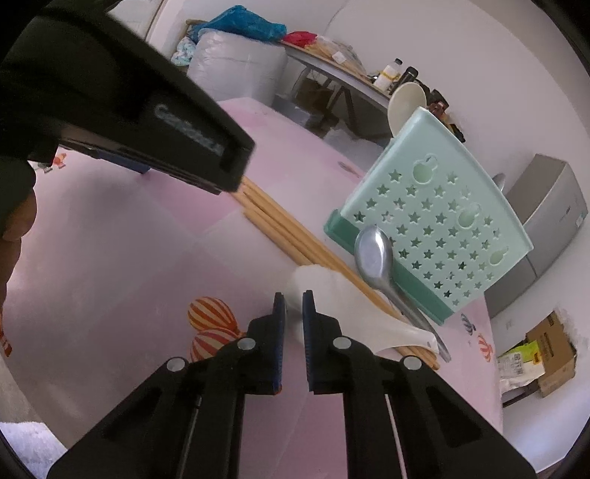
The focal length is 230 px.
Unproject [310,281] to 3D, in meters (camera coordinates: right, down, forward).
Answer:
(0.011, 0.028, 0.153)

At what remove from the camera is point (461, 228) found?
0.159 metres

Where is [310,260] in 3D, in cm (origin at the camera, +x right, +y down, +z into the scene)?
(1.2, 1.6, 17.6)

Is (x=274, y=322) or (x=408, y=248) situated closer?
(x=274, y=322)

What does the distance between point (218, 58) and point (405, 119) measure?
35.56 inches

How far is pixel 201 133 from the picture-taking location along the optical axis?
0.182ft

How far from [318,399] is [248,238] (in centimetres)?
11.5

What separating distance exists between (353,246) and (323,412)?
5.65 inches

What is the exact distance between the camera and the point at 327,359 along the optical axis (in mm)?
72

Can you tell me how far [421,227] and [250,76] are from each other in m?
0.943

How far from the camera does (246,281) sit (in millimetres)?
135

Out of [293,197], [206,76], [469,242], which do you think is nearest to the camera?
[469,242]

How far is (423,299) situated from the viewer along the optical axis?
0.205 m

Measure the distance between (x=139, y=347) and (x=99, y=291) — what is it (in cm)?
3.5

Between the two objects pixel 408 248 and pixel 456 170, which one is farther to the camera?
pixel 408 248

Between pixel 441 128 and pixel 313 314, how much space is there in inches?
6.17

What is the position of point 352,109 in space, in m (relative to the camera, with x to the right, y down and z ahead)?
(0.491, -1.117, 1.697)

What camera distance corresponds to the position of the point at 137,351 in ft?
0.246

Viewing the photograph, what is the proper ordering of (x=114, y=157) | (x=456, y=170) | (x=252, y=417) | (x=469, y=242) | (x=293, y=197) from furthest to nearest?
(x=293, y=197) > (x=469, y=242) > (x=456, y=170) > (x=114, y=157) > (x=252, y=417)

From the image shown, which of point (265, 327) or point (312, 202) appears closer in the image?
point (265, 327)

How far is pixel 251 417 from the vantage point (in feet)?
0.265

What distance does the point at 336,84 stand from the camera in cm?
159.5

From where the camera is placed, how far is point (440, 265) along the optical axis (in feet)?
0.603
